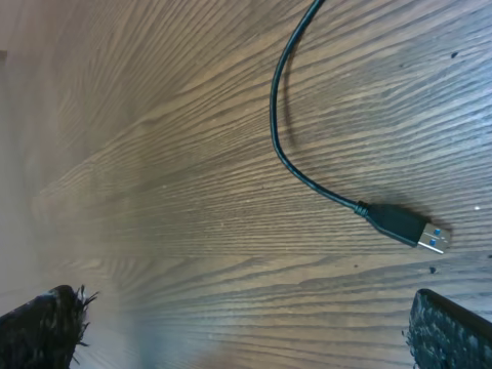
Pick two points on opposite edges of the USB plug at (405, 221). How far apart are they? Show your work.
Actual size ≈ 1.6 cm
Opposite edges: (398, 239), (410, 211)
Size in the image = √((410 − 398)² + (239 − 211)²) = 30 px
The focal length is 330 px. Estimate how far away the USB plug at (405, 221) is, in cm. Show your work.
Distance = focal length × actual size ÷ size in the image = 330 × 1.6 ÷ 30 = 17.6 cm
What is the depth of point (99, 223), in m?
0.52
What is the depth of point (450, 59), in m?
0.16
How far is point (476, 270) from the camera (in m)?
0.16
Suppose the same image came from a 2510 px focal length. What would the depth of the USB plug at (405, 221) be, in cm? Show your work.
Distance = focal length × actual size ÷ size in the image = 2510 × 1.6 ÷ 30 = 133.9 cm
